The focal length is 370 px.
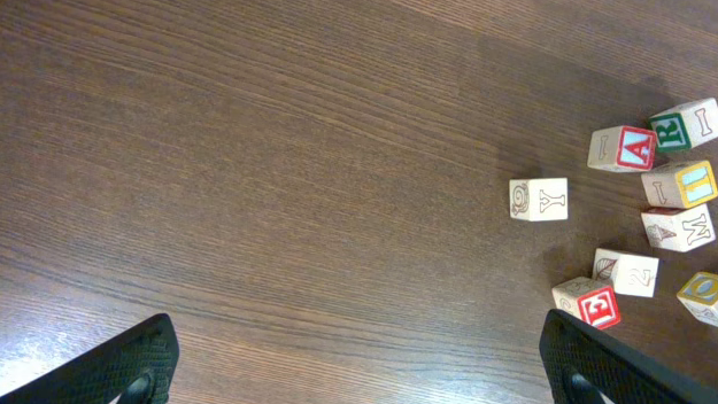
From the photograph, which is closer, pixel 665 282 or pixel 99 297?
pixel 99 297

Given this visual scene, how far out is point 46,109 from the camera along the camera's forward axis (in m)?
0.260

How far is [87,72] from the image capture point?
0.860 ft

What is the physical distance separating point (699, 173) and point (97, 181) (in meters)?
0.446

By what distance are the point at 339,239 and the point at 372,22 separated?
0.166 m

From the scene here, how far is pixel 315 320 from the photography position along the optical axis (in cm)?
28.6

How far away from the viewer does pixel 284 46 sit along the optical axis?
0.901ft

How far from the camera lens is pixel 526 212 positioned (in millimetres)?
272

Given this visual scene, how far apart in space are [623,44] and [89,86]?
0.413 m

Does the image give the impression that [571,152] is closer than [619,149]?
No

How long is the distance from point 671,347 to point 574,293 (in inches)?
4.89

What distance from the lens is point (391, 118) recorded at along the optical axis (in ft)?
0.934

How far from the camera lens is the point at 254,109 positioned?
0.900ft

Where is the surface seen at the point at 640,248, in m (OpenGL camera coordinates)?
(0.238, -0.039, -0.311)

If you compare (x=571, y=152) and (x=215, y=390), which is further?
(x=571, y=152)

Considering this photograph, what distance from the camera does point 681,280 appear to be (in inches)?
12.43

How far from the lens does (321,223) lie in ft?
0.928

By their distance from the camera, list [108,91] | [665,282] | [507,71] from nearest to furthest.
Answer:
[108,91]
[507,71]
[665,282]

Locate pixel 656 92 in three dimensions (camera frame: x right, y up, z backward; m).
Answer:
(0.249, 0.092, -0.306)

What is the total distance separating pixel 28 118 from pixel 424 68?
286mm

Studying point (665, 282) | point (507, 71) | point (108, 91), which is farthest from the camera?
point (665, 282)

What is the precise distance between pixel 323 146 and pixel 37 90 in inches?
7.96

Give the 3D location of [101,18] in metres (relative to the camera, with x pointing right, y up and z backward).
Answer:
(-0.181, 0.129, -0.262)
